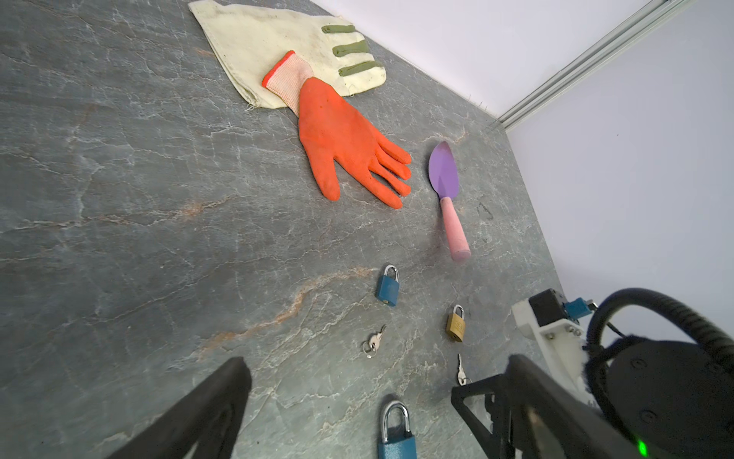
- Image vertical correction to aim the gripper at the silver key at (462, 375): down
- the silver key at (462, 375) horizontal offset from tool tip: right 11 cm
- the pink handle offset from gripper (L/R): right 12 cm
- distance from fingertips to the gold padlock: 26 cm
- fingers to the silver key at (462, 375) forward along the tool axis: 14 cm
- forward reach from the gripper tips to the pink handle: 26 cm
